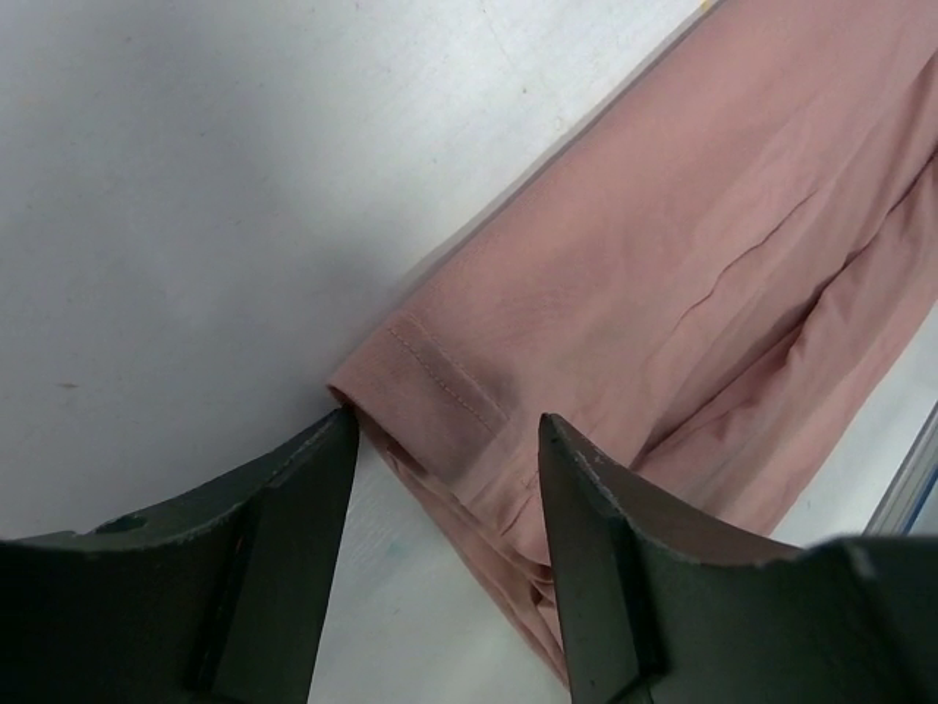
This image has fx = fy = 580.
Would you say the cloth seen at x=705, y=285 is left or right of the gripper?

Right.

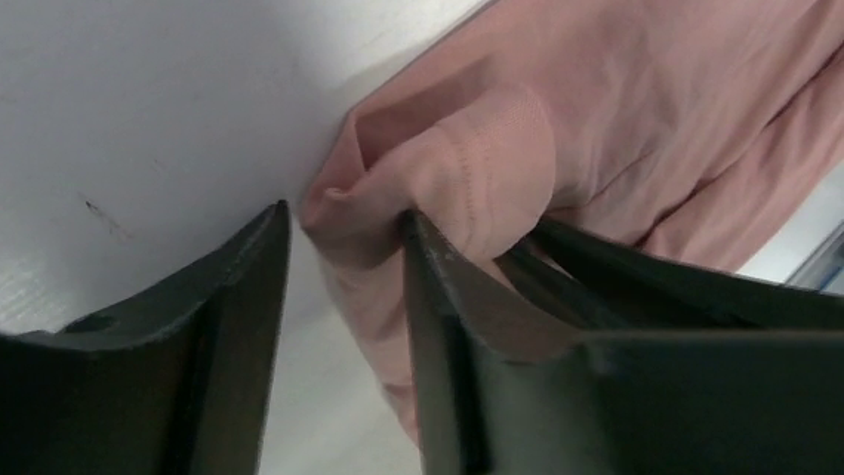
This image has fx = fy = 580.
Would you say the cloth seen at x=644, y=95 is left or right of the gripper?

Right.

